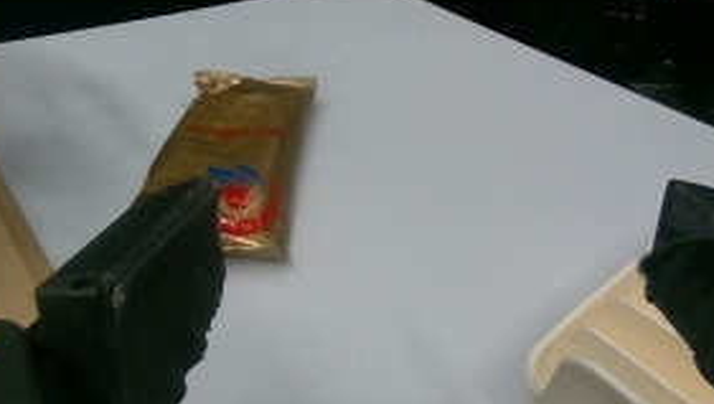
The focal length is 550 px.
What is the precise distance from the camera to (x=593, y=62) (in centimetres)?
173.7

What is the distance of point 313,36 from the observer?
0.577 metres

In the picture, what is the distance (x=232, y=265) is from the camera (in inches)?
12.48

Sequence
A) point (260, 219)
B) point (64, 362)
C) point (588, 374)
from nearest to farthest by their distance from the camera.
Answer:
point (64, 362) < point (588, 374) < point (260, 219)

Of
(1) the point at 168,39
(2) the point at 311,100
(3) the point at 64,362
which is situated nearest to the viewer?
(3) the point at 64,362

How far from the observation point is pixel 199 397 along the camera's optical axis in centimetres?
25.2

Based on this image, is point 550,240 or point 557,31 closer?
point 550,240

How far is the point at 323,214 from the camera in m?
0.355

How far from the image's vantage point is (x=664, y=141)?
0.453 metres

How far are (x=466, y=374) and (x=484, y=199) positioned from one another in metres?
0.143

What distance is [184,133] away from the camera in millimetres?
375

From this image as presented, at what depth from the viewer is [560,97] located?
0.505 metres

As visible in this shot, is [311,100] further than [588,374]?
Yes

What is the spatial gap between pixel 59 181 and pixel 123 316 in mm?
342

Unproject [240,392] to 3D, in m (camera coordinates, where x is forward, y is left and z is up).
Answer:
(0.256, 0.053, -0.086)

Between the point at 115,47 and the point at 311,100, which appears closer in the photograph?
the point at 311,100

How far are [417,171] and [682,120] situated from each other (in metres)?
0.270

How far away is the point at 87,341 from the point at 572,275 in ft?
0.994

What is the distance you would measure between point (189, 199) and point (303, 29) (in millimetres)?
538

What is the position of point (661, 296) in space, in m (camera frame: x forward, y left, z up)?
(0.084, -0.047, -0.015)

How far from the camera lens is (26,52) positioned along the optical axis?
507 mm

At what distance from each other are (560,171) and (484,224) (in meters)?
0.095

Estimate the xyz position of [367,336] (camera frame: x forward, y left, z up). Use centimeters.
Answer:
(28.3, -0.6, -6.8)
